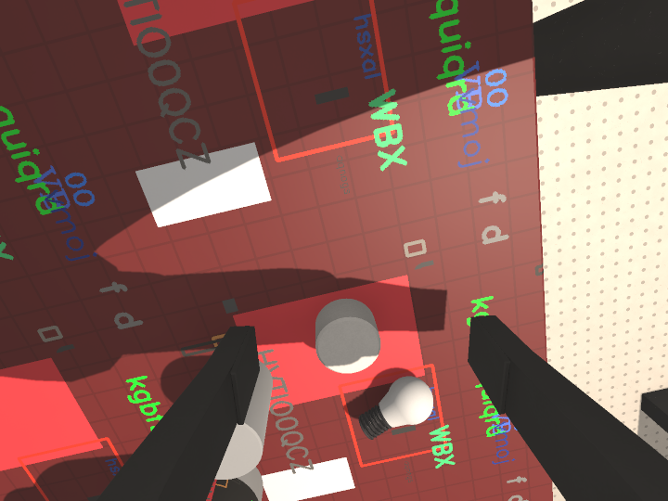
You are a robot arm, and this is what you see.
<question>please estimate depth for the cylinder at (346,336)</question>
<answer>Estimated at 0.172 m.</answer>
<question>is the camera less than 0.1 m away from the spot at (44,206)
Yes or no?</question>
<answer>No</answer>
